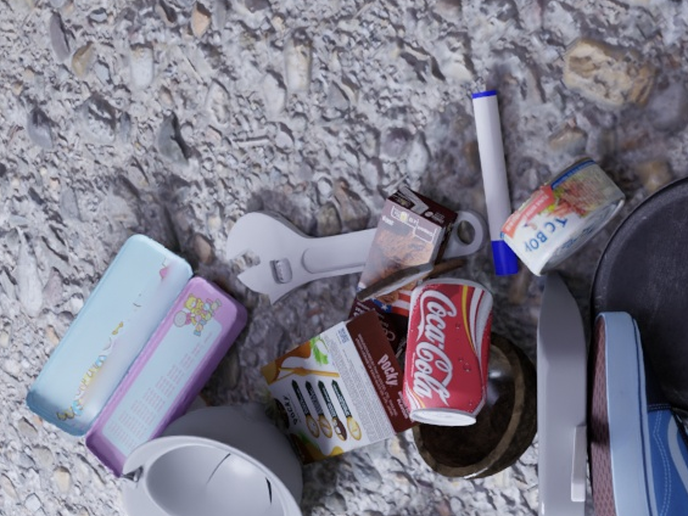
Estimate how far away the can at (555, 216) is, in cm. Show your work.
Endpoints: (516, 255), (608, 175)
True size ≈ 8.8 cm
Size in the image = √((608 − 516)² + (255 − 175)²) = 122 px
Focal length ≈ 1120 px
Depth = focal length × true size ÷ size in the image = 1120 × 8.8 ÷ 122 = 80.8 cm
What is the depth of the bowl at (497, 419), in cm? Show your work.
Endpoints: (529, 359), (434, 471)
True size ≈ 11.9 cm
Size in the image = √((529 − 434)² + (471 − 359)²) = 147 px
Depth = focal length × true size ÷ size in the image = 1120 × 11.9 ÷ 147 = 90.7 cm
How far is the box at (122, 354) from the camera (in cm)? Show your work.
Endpoints: (184, 259), (64, 431)
True size ≈ 20.7 cm
Size in the image = √((184 − 64)² + (431 − 259)²) = 210 px
Depth = focal length × true size ÷ size in the image = 1120 × 20.7 ÷ 210 = 110.4 cm
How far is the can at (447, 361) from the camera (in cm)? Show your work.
Endpoints: (454, 278), (442, 426)
True size ≈ 11.5 cm
Size in the image = √((454 − 442)² + (426 − 278)²) = 148 px
Depth = focal length × true size ÷ size in the image = 1120 × 11.5 ÷ 148 = 87.0 cm
